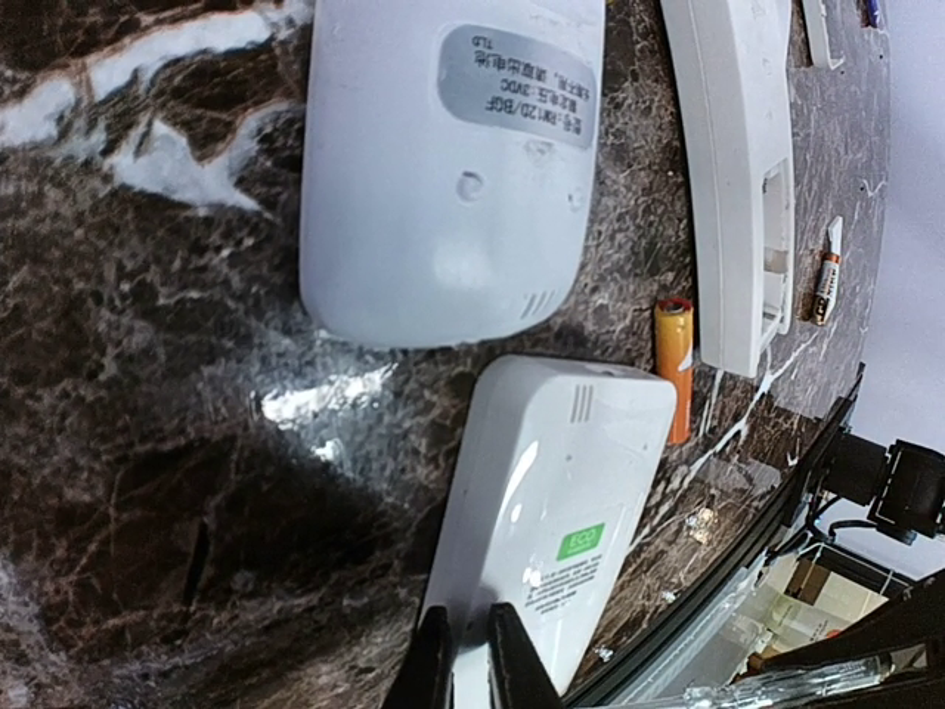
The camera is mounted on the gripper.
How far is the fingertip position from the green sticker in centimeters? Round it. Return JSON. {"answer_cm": 3}
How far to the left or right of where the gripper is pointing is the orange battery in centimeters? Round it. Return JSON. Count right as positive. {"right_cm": 5}
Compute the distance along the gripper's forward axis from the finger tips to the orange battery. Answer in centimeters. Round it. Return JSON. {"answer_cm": 5}
